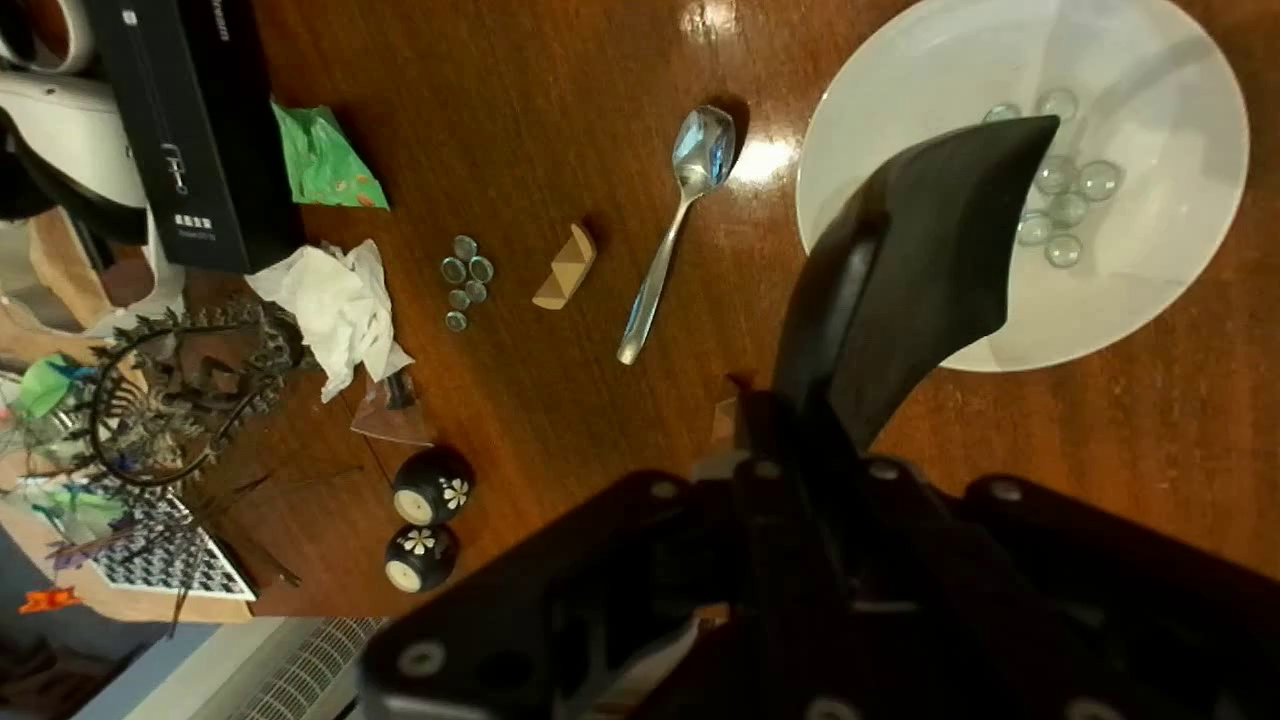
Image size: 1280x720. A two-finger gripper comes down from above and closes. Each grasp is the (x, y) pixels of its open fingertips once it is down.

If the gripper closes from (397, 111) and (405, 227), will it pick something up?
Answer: No

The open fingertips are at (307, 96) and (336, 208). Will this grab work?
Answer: Yes

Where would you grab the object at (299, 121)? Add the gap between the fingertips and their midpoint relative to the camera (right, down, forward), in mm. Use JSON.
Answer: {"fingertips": [[316, 98], [340, 207]], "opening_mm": 84, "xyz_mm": [-246, -163, 572]}

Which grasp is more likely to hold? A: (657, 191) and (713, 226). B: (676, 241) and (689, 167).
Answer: A

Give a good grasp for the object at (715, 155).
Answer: [[653, 180], [712, 230]]

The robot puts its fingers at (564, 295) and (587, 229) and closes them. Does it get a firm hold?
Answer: No

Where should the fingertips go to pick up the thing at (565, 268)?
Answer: [[549, 245], [599, 281]]

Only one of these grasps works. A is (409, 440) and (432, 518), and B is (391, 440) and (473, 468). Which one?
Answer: A

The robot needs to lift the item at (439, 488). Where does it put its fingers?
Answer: [[398, 461], [470, 508]]

